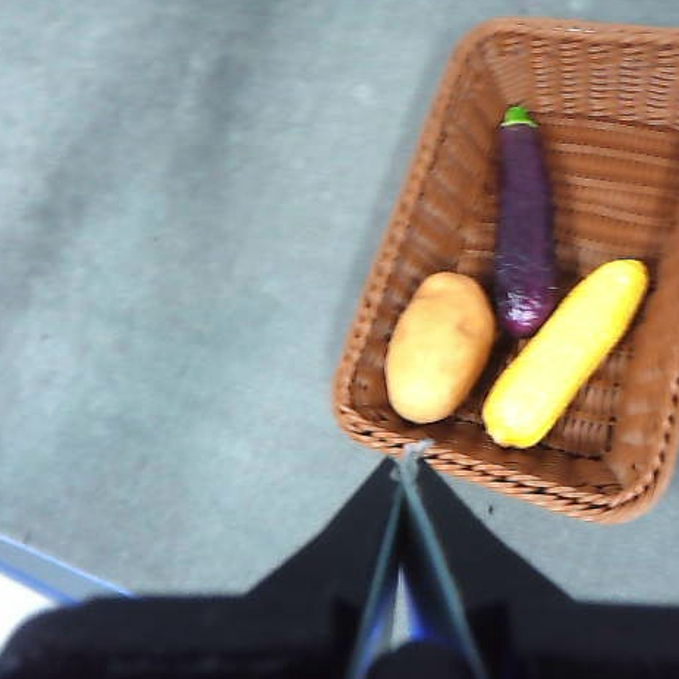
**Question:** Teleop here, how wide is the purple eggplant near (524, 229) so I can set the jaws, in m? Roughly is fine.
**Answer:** 0.03 m

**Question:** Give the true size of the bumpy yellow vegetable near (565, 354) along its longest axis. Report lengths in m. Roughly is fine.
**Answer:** 0.13 m

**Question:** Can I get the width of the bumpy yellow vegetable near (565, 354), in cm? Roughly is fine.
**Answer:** 4 cm

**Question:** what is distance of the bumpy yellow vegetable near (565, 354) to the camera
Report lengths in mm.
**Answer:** 373 mm

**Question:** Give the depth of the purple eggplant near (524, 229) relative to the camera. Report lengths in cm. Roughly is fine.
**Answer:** 40 cm

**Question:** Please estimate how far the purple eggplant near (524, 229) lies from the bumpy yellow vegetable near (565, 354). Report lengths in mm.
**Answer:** 83 mm

